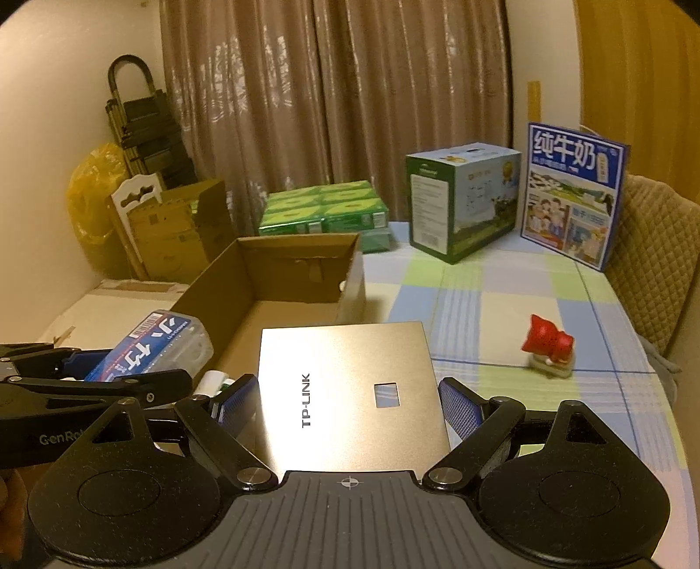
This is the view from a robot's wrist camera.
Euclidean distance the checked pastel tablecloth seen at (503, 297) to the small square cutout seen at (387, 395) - 47 cm
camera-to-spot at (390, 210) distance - 163 cm
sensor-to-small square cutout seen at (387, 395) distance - 13 cm
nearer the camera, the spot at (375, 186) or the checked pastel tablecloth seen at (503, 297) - the checked pastel tablecloth seen at (503, 297)
